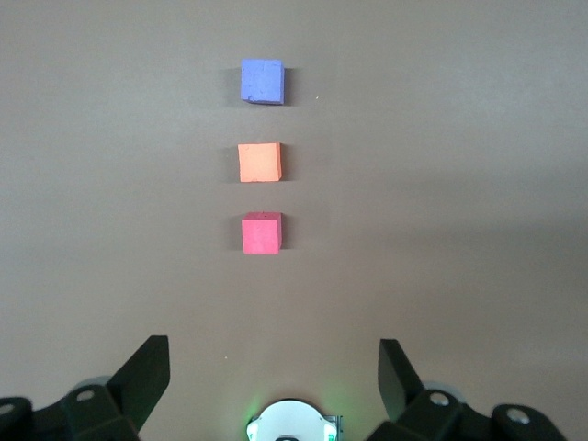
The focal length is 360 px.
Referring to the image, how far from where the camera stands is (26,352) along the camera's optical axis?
2.452ft

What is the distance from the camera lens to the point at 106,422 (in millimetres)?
93

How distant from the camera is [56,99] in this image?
61.7cm

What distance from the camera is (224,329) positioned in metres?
0.711

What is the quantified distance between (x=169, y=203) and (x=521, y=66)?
639mm

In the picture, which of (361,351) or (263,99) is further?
(361,351)

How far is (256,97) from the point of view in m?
0.545

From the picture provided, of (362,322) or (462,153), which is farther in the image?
(362,322)

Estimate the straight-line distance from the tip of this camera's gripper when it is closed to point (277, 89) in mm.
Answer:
462

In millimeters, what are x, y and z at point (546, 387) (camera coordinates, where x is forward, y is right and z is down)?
(706, 499, 326)

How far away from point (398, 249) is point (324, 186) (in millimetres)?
179

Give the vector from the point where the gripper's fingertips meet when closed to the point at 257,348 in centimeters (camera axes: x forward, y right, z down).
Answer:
(55.4, -6.9, 18.9)

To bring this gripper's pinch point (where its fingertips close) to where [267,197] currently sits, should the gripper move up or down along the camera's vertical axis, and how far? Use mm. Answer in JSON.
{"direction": "up", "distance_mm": 111}

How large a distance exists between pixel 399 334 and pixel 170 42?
2.193ft

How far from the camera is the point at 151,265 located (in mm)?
686

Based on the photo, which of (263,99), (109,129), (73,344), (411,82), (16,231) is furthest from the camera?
(73,344)

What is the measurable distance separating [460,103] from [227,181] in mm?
418

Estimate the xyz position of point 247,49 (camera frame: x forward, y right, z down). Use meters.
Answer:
(0.582, -0.081, -0.288)

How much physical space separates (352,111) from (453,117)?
16.9cm

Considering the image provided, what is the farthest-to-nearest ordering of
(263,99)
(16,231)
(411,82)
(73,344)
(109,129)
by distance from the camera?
(73,344), (16,231), (109,129), (411,82), (263,99)

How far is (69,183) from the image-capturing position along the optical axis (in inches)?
25.69

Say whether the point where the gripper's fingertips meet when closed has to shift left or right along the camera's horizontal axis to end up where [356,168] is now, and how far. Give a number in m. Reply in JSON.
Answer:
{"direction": "right", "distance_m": 0.113}

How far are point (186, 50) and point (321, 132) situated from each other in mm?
261

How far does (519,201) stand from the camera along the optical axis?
24.40 inches

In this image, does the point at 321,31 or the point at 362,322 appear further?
the point at 362,322

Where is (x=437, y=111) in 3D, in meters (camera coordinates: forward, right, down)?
(0.591, 0.235, -0.188)

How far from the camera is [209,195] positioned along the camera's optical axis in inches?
25.42
